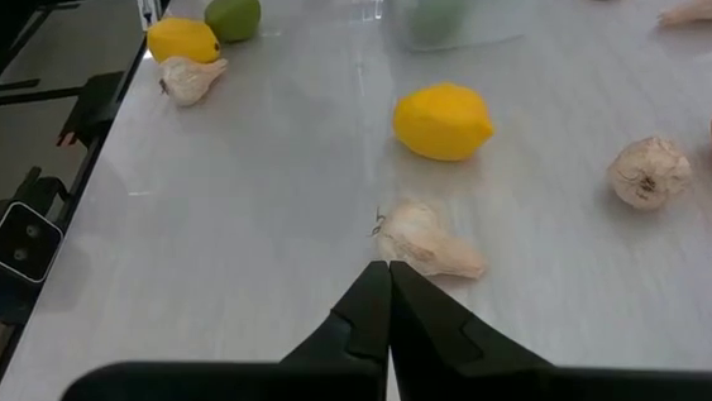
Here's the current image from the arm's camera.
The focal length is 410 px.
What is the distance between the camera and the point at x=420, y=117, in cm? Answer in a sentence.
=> The point at x=420, y=117 is at a depth of 27 centimeters.
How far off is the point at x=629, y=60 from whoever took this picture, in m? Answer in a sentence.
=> The point at x=629, y=60 has a depth from the camera of 0.35 meters.
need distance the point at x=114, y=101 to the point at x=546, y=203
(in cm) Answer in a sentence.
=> The Euclidean distance from the point at x=114, y=101 to the point at x=546, y=203 measures 38 centimeters.
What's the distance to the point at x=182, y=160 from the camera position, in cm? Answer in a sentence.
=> The point at x=182, y=160 lies at roughly 33 centimeters from the camera.
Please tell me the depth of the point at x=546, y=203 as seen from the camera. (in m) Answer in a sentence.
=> Looking through the camera, the point at x=546, y=203 is about 0.27 meters away.
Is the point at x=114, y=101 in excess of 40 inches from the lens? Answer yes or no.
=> No
